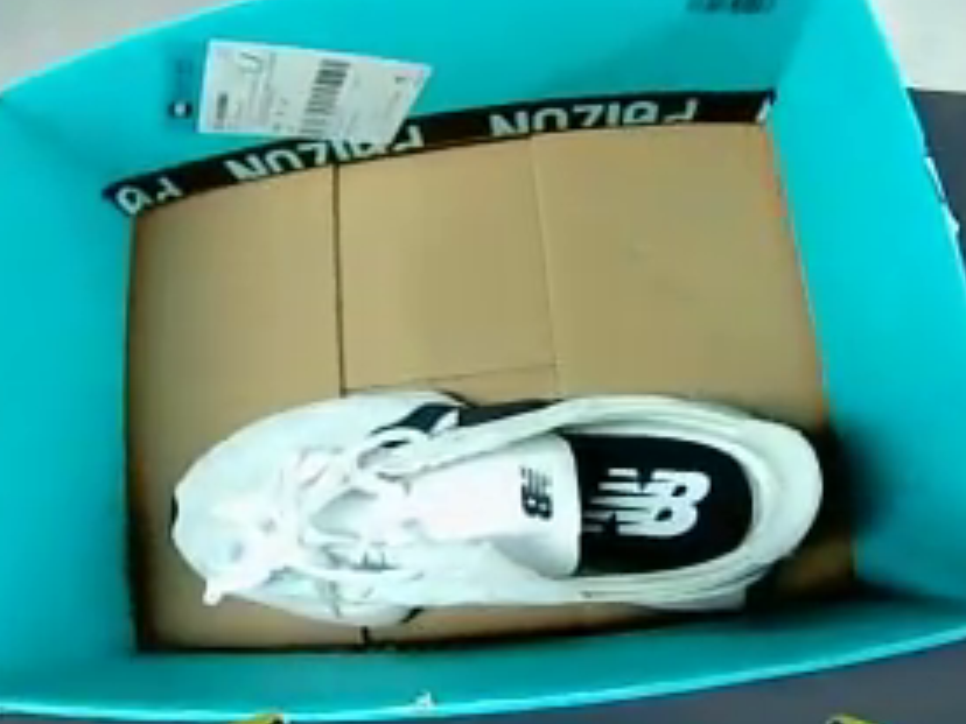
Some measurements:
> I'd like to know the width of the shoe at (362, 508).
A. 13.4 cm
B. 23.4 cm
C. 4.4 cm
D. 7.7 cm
D
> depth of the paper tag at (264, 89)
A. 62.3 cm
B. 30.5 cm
B
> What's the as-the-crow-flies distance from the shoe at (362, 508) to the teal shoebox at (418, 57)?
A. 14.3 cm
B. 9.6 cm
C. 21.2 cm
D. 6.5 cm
C
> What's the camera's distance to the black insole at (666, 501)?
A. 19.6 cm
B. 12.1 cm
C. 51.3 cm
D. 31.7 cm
D
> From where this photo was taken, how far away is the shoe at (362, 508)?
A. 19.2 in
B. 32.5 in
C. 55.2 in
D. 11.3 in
D
